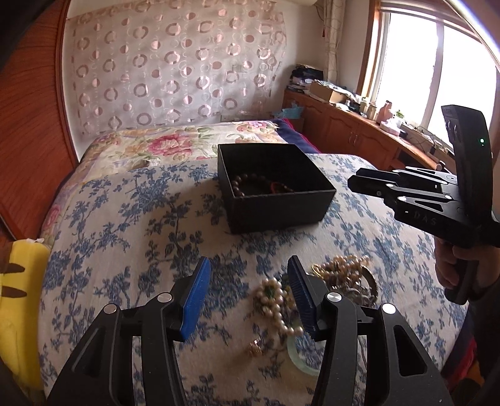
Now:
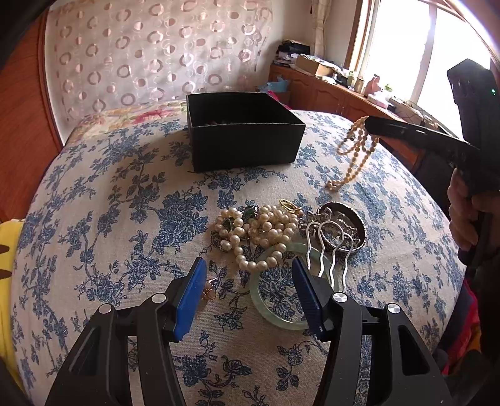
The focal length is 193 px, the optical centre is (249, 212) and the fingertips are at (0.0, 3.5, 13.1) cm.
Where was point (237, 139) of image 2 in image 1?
[274, 207]
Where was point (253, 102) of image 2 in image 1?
[282, 155]
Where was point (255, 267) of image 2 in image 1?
[293, 332]
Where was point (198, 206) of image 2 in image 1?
[239, 271]
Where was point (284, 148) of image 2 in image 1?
[314, 211]
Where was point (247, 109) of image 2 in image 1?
[276, 161]
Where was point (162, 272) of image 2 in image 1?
[211, 334]
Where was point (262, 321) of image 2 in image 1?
[296, 371]
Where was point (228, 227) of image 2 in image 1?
[269, 295]
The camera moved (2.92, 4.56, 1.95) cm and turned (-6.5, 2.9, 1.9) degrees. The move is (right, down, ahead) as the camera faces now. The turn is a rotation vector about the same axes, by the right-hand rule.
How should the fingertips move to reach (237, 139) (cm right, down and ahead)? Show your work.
Match in image 1: (274, 207)
Lens distortion: too large to triangulate
Depth by eye: about 18.8 cm
Right of the camera: about -1.2 cm
Down from the camera: about -7.5 cm
Offset = (right, down, depth) - fingertips = (-1.2, -7.5, 18.8) - (0.0, 3.5, 13.1) = (-1.2, -11.0, 5.7) cm
Between the fingers? no
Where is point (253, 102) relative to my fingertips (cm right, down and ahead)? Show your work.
Match in image 1: (282, 155)
Lens distortion: too large to triangulate
Depth by eye: about 27.1 cm
Right of the camera: about 0.6 cm
Down from the camera: about -17.5 cm
Offset = (right, down, depth) - fingertips = (0.6, -17.5, 27.1) - (0.0, 3.5, 13.1) = (0.6, -21.0, 14.0) cm
Between the fingers? no
